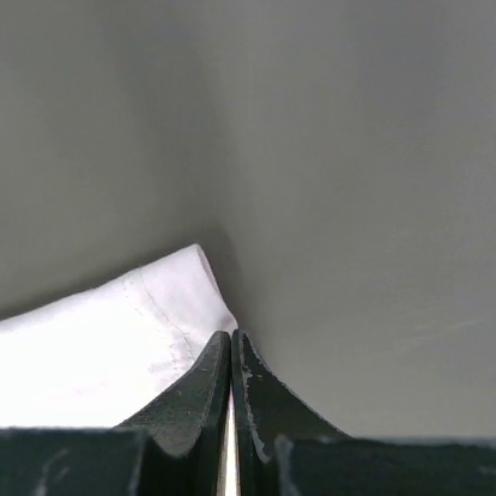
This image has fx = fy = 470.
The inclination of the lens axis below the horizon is 76°.
